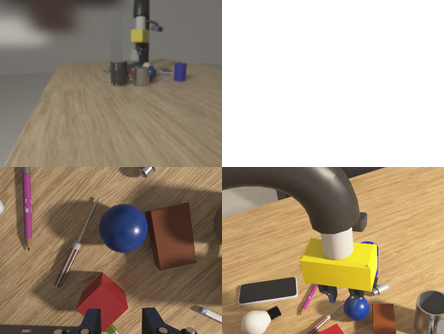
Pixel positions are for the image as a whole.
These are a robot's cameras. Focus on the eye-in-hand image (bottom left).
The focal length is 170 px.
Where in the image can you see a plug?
(112,330)

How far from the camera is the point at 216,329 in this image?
0.862 feet

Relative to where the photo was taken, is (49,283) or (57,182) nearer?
(57,182)

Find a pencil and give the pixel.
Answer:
(216,317)

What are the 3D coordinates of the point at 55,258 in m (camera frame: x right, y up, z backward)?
(-0.076, -0.011, -0.238)

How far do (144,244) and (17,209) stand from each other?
17.4 centimetres

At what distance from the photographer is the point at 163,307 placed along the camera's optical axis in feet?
0.83

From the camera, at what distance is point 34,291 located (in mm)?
247

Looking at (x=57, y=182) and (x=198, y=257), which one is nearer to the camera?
(x=57, y=182)

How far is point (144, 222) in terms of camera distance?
185mm

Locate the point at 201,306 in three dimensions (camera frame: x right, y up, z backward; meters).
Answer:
(0.134, -0.083, -0.251)

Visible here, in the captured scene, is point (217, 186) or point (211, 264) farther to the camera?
point (211, 264)

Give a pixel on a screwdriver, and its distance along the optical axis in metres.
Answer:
(71, 255), 0.226 metres

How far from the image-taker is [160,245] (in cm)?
20.8

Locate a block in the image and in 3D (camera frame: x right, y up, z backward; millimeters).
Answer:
(103, 300), at (-8, -59, -203)

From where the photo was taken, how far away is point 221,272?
244 millimetres

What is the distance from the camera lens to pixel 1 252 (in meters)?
0.23

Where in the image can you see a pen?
(27, 204)

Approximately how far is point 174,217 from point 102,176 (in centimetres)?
10.2

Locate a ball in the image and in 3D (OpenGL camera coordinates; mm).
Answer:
(123, 228), at (12, 22, -174)

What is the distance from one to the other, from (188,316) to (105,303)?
141 millimetres

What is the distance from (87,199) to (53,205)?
0.148ft

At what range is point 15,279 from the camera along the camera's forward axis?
0.798ft
